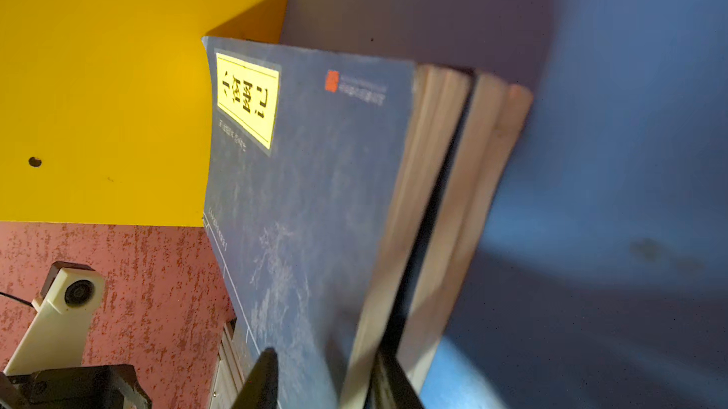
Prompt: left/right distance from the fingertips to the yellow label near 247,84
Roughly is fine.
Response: 3 cm left

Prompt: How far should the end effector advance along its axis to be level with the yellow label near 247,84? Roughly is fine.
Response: 11 cm

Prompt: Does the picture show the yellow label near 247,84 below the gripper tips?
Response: no

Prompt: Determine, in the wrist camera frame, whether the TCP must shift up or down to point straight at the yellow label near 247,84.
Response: up

